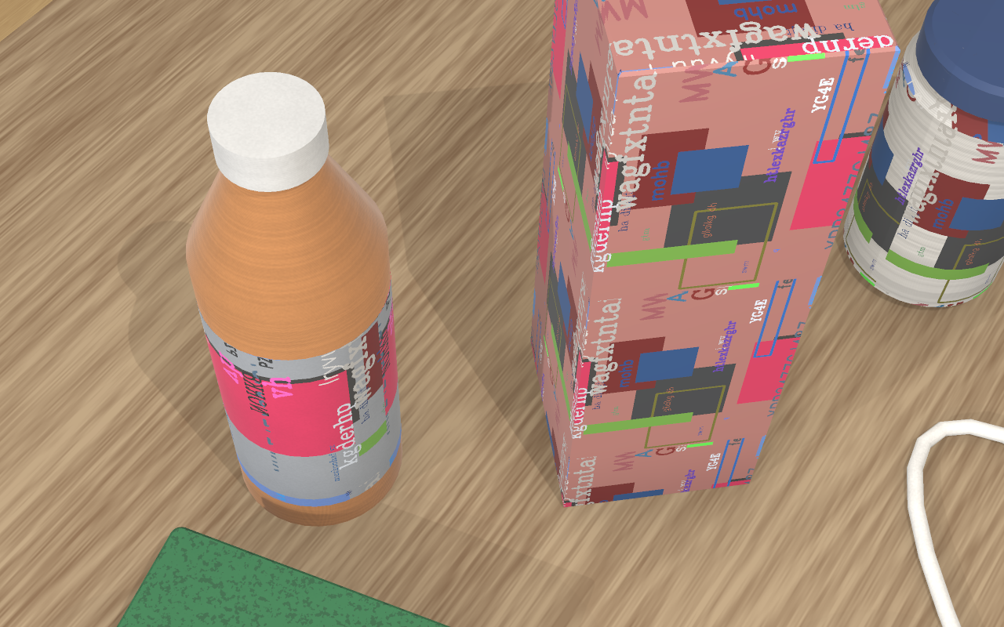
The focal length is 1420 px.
Who is nearer to the camera, the box at [689, 225] or the spot at pixel [185, 226]?
Answer: The box at [689, 225].
how much farther is the spot at pixel [894, 218] compared to the bottle at [296, 306]
Answer: Approximately 129 mm.
Is it the case that the spot at pixel [899, 34] is closer to the camera than the spot at pixel [379, 293]?
Answer: No.
Depth-wise, which is further back, the spot at pixel [133, 451] or the spot at pixel [324, 372]?
Answer: The spot at pixel [133, 451].
